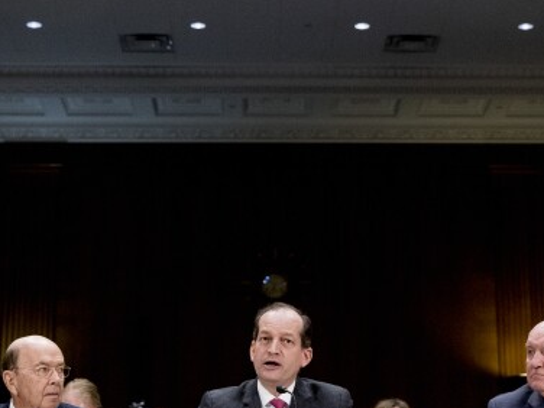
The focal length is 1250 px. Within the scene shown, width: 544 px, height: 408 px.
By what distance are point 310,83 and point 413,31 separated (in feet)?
4.41

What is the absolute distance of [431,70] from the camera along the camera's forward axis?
38.5 ft

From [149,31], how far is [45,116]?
2.13m

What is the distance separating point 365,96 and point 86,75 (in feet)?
8.78

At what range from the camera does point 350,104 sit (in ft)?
40.4

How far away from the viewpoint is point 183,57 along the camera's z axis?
11541 mm

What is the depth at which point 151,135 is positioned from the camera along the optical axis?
12.8m

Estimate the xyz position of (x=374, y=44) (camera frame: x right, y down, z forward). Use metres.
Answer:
(0.92, -1.44, 11.22)

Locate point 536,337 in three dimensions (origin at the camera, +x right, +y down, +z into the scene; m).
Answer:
(1.00, 0.51, 4.78)

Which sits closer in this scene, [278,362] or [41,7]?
[278,362]

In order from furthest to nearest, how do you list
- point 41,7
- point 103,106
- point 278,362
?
1. point 103,106
2. point 41,7
3. point 278,362

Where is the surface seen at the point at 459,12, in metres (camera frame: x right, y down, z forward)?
(1.58, -1.62, 10.51)

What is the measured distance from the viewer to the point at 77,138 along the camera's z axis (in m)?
12.9

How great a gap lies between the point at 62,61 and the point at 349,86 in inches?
107

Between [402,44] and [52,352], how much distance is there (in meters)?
6.97

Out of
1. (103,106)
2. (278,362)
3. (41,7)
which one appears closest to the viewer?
(278,362)

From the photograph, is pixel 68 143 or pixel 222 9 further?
pixel 68 143

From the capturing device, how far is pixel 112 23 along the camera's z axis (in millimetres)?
10838

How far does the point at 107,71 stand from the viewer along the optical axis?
1180cm

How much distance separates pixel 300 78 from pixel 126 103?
1774mm

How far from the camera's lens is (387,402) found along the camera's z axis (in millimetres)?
6906

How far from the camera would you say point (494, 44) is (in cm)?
1121

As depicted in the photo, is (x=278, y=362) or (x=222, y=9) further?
(x=222, y=9)
